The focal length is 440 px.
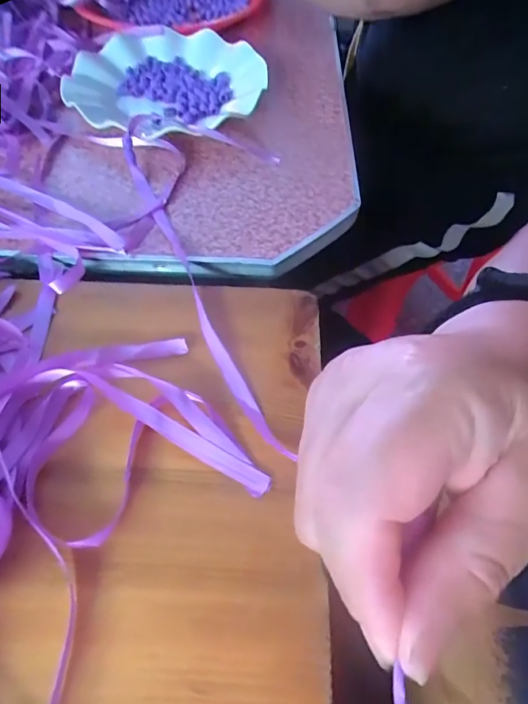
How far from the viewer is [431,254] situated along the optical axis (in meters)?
0.658

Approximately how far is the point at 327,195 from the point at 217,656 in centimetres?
31.9

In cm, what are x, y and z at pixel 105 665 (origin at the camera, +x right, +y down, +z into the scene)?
(-6.8, 13.5, 19.0)

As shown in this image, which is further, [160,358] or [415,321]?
[415,321]

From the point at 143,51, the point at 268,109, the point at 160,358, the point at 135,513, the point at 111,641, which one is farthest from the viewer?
the point at 143,51

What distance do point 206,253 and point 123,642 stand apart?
23.9 centimetres

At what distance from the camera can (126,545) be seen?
0.215 metres

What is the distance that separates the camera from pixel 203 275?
0.328m

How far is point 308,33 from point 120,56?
228 millimetres

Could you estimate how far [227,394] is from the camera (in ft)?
0.856

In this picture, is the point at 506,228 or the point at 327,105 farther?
the point at 506,228

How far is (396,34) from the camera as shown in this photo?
1.984ft

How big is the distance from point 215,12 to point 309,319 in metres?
0.488

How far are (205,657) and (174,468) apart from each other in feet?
0.283

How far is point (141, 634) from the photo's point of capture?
0.643 ft

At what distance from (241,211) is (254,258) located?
5.4 cm

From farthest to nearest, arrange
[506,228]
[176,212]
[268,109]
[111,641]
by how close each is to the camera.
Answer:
1. [506,228]
2. [268,109]
3. [176,212]
4. [111,641]

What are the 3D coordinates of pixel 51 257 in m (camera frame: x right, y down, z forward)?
(-0.154, -0.069, 0.320)

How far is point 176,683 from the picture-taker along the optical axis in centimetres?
18.7

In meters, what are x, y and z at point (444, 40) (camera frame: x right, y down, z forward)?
(0.253, -0.436, 0.618)

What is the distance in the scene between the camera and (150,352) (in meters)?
0.273

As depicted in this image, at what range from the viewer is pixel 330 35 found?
0.526m

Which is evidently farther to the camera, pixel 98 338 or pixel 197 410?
pixel 98 338
